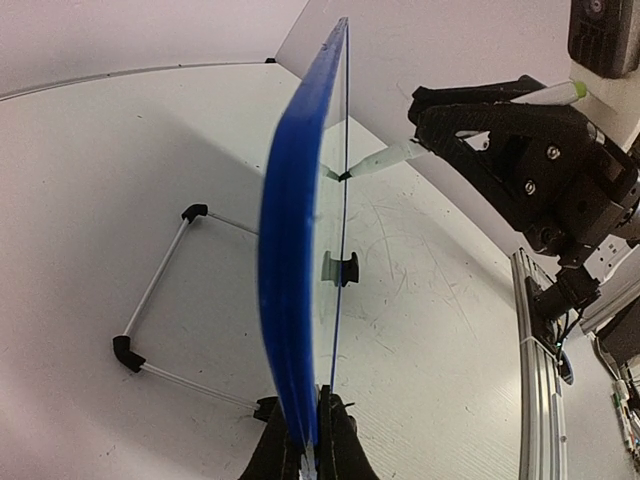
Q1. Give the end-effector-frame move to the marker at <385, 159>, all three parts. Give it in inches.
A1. 1.3 to the right, 2.0 up and 3.6 forward

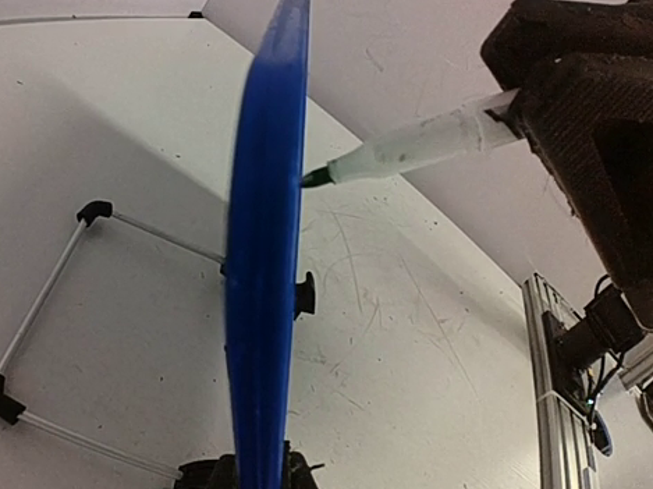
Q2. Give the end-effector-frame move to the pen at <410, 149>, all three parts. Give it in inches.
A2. 1.0 to the right, 2.5 up and 0.8 forward

